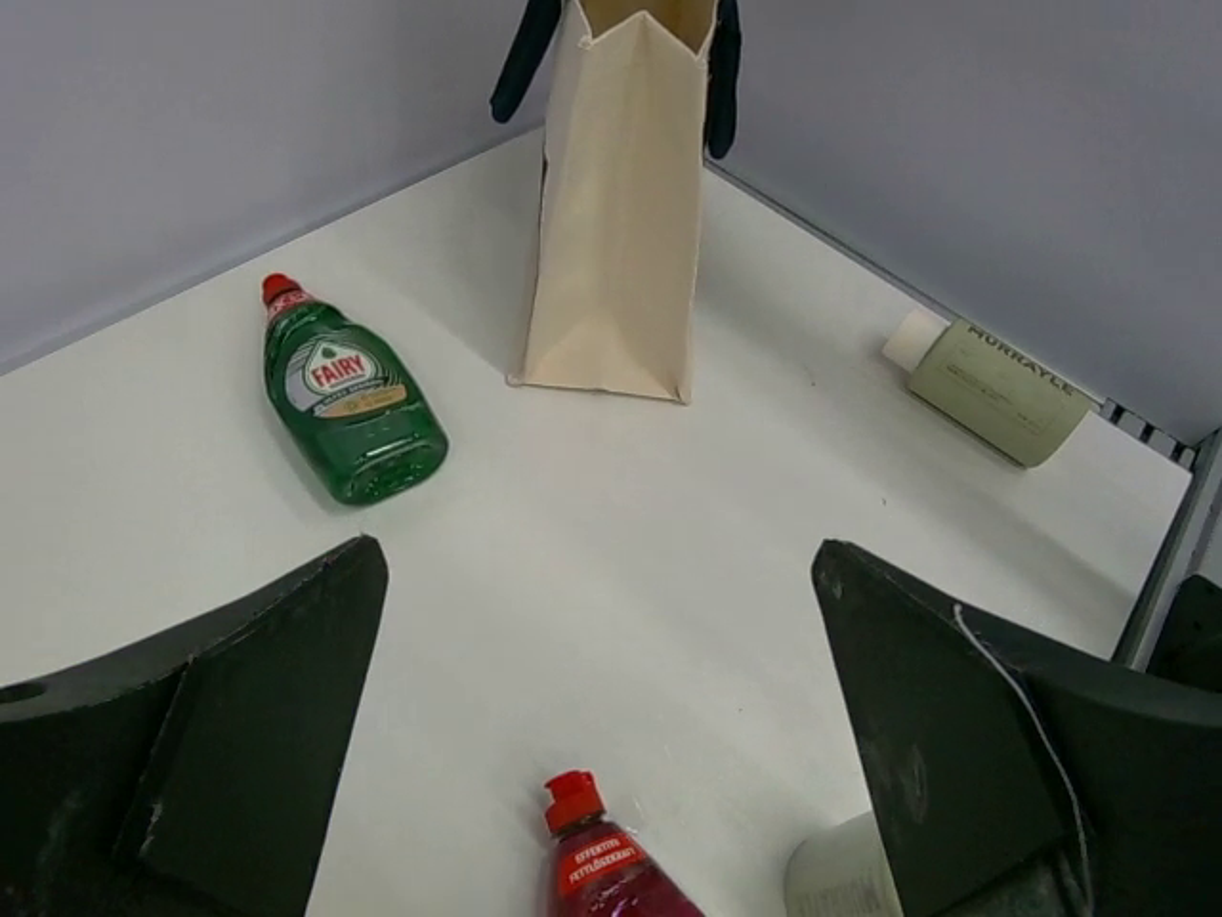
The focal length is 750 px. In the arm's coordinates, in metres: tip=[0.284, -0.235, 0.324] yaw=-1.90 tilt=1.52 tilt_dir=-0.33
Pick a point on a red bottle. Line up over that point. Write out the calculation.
Red bottle: pixel (608, 877)
Going straight down, the gripper lands at: (521, 854)
Offset right in the picture ≈ 0.040 m
Offset up in the picture ≈ -0.016 m
Picture right, in the arm's axes = (cos(yaw), sin(yaw)) = (cos(-1.90), sin(-1.90)) = (-0.323, -0.946)
Picture up, in the arm's axes = (-sin(yaw), cos(yaw)) = (0.946, -0.323)
Move = offset right · picture right + offset up · picture up = 0.040 · (-0.323, -0.946) + (-0.016) · (0.946, -0.323) = (-0.028, -0.033) m
Target = tip + move = (0.284, -0.235) + (-0.028, -0.033) = (0.256, -0.268) m
Distance to move = √((-0.028)² + (-0.033)²) = 0.043 m
Already lined up (within 0.02 m)? 0.043 ≥ 0.02, so no
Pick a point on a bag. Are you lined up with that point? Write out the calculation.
Bag: pixel (608, 329)
Going straight down, the gripper lands at: (521, 854)
Offset right in the picture ≈ 0.033 m
Offset up in the picture ≈ 0.347 m
Picture right, in the arm's axes = (cos(yaw), sin(yaw)) = (cos(-1.90), sin(-1.90)) = (-0.323, -0.946)
Picture up, in the arm's axes = (-sin(yaw), cos(yaw)) = (0.946, -0.323)
Move = offset right · picture right + offset up · picture up = 0.033 · (-0.323, -0.946) + 0.347 · (0.946, -0.323) = (0.318, -0.143) m
Target = tip + move = (0.284, -0.235) + (0.318, -0.143) = (0.602, -0.378) m
Distance to move = √(0.318² + (-0.143)²) = 0.349 m
Lined up (within 0.02 m)? 0.349 ≥ 0.02, so no
